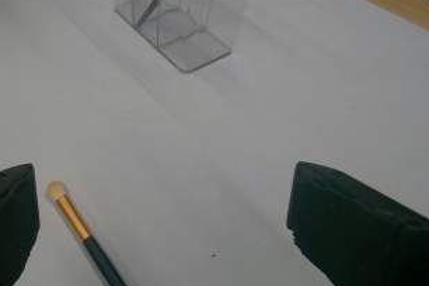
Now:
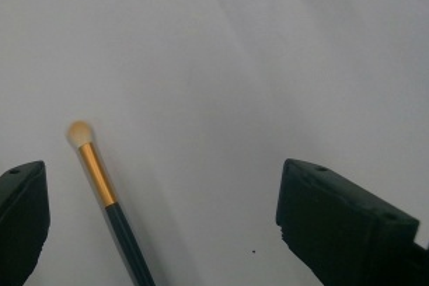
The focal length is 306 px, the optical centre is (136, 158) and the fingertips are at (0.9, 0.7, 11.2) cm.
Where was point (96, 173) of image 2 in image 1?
[71, 216]
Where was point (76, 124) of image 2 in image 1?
[52, 183]
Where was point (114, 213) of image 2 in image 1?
[90, 245]
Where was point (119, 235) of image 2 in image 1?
[96, 261]
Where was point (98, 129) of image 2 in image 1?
[72, 186]
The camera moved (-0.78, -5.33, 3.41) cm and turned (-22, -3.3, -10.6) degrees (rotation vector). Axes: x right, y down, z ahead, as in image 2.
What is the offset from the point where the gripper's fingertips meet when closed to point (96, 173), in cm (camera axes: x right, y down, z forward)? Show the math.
In image 1: (71, 216)
Lens distortion: small
With the camera's turn undone = (71, 216) rotated by (22, 3.3, 10.6) degrees = (90, 86)
Disparity in y = 86 − 173 = -87 px
Pixels from centre = 86 − 158 = -72 px
Depth = (focal length × move down − pixels from centre × move ahead) / disparity = (306 × (-5.33) − (-72) × 3.41) / (-87) = (-1630.98 − (-245.52)) / (-87) = -1385.46 / (-87) = 15.9 cm
Right of the camera = (x − centre x) × depth / focal length = (96 − 136) × 15.9 / 306 = -2.1 cm
Down from the camera = (y − centre y) × depth / focal length = (173 − 158) × 15.9 / 306 = 0.8 cm
Offset = (right, down, depth) − fingertips = (-2.1, 0.8, 15.9) − (0.9, 0.7, 11.2) = (-3.0, 0.1, 4.7) cm
Would closing now pinch that exact spot? no
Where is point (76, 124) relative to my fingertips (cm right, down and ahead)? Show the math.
In image 1: (52, 183)
Lens distortion: small
With the camera's turn undone = (52, 183) rotated by (22, 3.3, 10.6) degrees = (75, 48)
Disparity in y = 48 − 124 = -76 px
Pixels from centre = 48 − 158 = -110 px
Depth = (focal length × move down − pixels from centre × move ahead) / disparity = (306 × (-5.33) − (-110) × 3.41) / (-76) = (-1630.98 − (-375.1)) / (-76) = -1255.88 / (-76) = 16.5 cm
Right of the camera = (x − centre x) × depth / focal length = (76 − 136) × 16.5 / 306 = -3.2 cm
Down from the camera = (y − centre y) × depth / focal length = (124 − 158) × 16.5 / 306 = -1.8 cm
Offset = (right, down, depth) − fingertips = (-3.2, -1.8, 16.5) − (0.9, 0.7, 11.2) = (-4.1, -2.5, 5.3) cm
Would closing now pinch that exact spot? no
